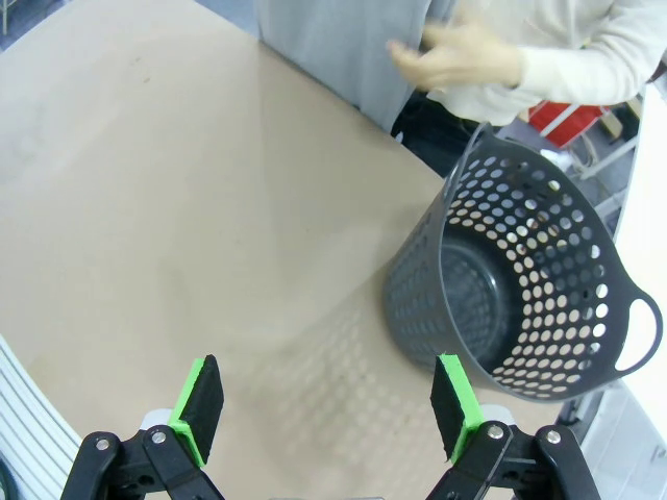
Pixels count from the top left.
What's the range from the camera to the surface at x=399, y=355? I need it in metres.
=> 0.465 metres
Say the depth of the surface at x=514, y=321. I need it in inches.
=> 19.7 inches
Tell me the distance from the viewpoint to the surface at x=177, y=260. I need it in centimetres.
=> 43.6 centimetres
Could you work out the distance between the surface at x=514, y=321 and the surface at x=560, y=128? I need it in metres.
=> 1.890 metres
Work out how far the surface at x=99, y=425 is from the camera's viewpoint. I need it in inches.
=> 14.1 inches
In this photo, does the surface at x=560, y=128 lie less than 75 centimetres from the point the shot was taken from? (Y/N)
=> N
